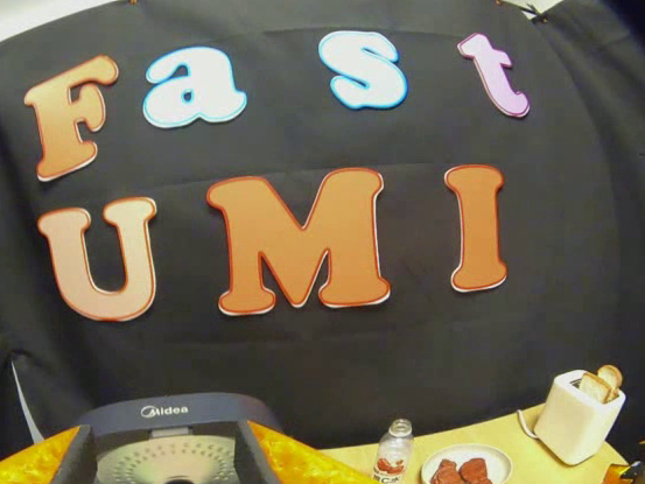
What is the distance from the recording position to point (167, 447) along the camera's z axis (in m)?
0.272

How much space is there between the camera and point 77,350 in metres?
0.809

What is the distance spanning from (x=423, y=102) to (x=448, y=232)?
0.319 m

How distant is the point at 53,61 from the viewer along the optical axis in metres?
0.720

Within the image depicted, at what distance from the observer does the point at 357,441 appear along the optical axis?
0.805 meters

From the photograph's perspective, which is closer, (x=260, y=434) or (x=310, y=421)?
(x=260, y=434)

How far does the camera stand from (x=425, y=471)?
63.9cm

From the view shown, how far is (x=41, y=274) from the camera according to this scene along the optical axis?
801 mm

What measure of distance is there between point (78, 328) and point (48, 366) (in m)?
0.247

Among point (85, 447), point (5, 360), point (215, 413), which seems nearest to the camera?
point (85, 447)

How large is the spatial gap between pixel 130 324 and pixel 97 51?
82.0 centimetres

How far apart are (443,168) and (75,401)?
4.128 feet

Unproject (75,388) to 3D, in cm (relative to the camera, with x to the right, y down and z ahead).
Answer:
(-70.2, 51.5, 85.3)

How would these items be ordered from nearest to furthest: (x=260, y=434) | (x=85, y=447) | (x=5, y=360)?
(x=85, y=447) → (x=260, y=434) → (x=5, y=360)

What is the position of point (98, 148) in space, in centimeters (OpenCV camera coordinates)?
(-50.9, -26.9, 74.8)

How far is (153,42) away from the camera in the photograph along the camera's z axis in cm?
74.2

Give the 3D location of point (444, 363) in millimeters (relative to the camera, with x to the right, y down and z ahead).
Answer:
(308, 292, 800)

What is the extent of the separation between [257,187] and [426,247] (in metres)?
0.386

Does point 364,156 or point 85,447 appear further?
point 364,156

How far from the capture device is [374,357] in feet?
2.602

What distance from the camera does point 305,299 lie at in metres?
0.779

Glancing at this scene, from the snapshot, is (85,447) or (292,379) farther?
(292,379)

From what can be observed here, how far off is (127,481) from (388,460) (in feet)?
1.500
